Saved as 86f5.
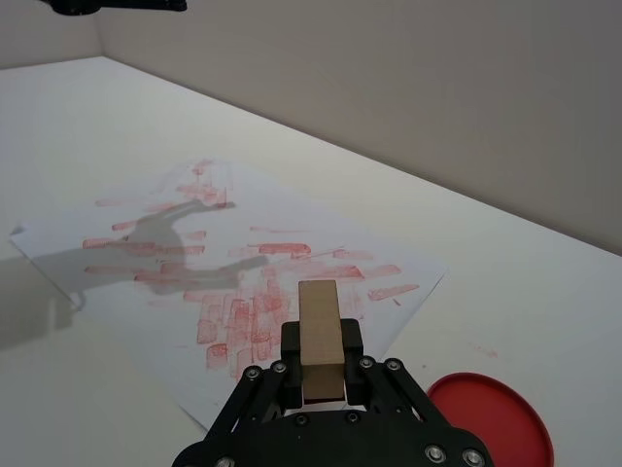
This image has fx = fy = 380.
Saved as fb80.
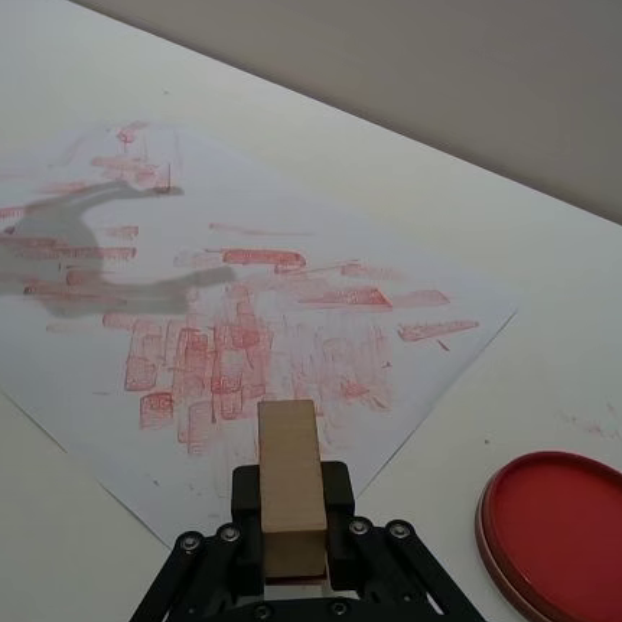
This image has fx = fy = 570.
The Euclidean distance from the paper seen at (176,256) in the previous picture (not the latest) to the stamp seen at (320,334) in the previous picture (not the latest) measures 18.2 centimeters.
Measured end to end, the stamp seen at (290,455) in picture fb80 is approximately 5.1 centimeters.
